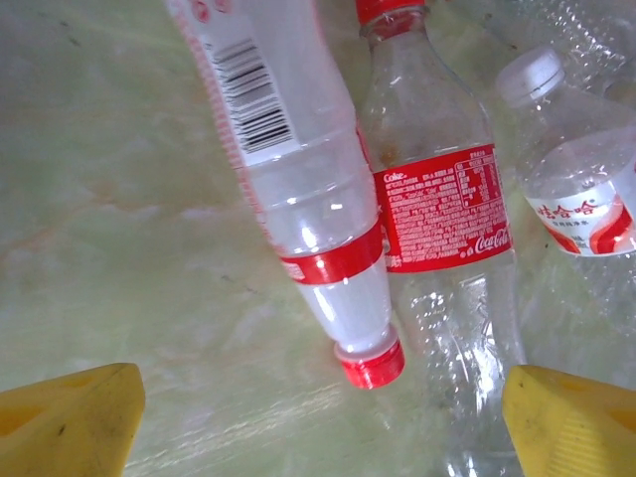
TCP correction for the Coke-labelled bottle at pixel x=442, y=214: Right by 0.05 m and up by 0.00 m.
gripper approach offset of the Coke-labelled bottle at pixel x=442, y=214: 0.07 m.
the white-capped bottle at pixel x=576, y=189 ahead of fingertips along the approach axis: 0.14 m.
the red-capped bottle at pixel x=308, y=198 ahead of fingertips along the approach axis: 0.06 m.
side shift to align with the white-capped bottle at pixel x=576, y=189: Right by 0.14 m.
